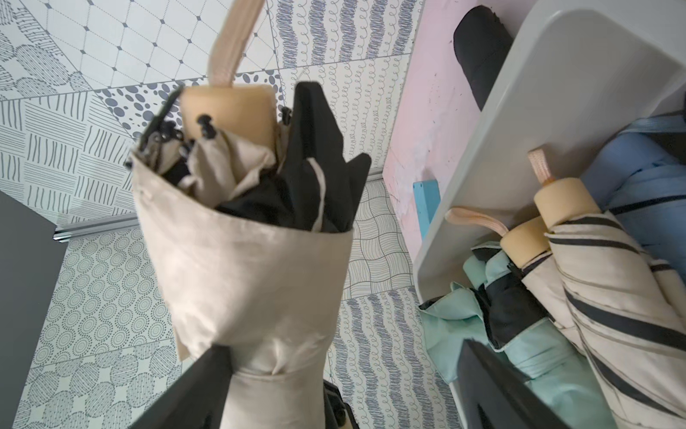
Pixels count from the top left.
In three-dimensional space, how far apart are the spot at pixel column 156, row 348 and the spot at pixel column 405, row 375? Measure in mm.

596

Give the depth of the spot at pixel column 577, row 341 relative to the camera. Measure in mm.

204

What's the camera depth reading for the spot at pixel column 405, row 375? Measure in mm.

707

Who's farther from the camera here, the spot at pixel column 649, row 220 or the spot at pixel column 393, row 90?

spot at pixel column 393, row 90

